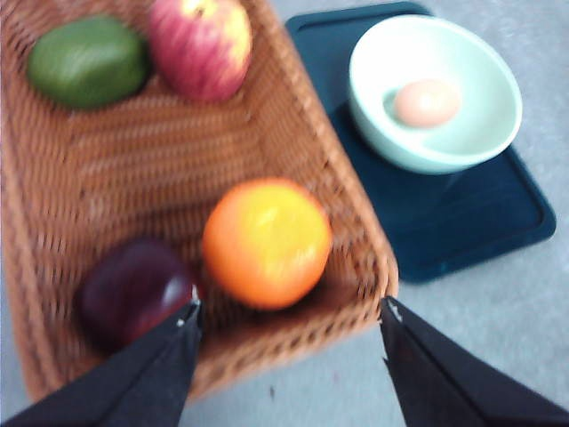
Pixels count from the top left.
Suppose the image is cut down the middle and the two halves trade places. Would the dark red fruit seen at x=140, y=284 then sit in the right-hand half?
yes
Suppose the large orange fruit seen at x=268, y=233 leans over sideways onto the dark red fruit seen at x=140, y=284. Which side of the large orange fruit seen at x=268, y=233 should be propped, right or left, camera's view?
left
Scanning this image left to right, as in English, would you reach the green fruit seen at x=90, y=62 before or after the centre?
before
